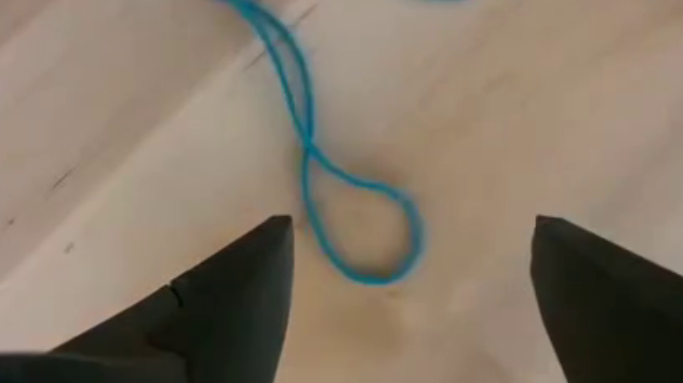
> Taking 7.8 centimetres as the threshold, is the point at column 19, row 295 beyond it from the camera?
yes
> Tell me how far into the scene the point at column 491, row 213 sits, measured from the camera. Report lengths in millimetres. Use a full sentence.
The point at column 491, row 213 is at a depth of 156 millimetres.
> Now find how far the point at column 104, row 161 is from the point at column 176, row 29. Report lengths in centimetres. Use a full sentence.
The distance from the point at column 176, row 29 to the point at column 104, row 161 is 4.1 centimetres.
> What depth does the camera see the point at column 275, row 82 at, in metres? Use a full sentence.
The point at column 275, row 82 lies at roughly 0.152 metres from the camera.
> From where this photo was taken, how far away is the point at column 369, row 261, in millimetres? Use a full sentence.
The z-distance from the camera to the point at column 369, row 261 is 154 millimetres.
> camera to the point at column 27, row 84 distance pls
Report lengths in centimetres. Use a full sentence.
In this image, the depth of the point at column 27, row 84 is roughly 14.8 centimetres.
